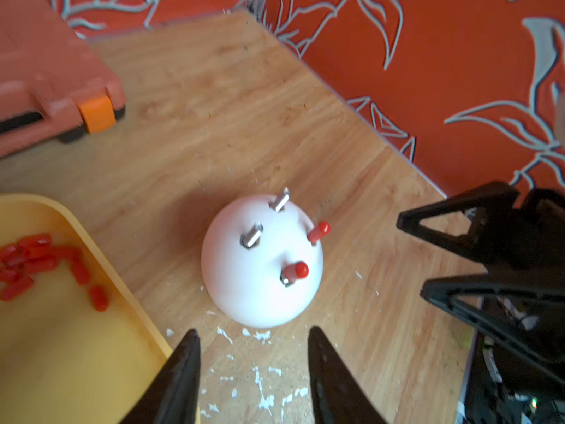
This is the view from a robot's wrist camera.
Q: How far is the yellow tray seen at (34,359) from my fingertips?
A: 0.22m away.
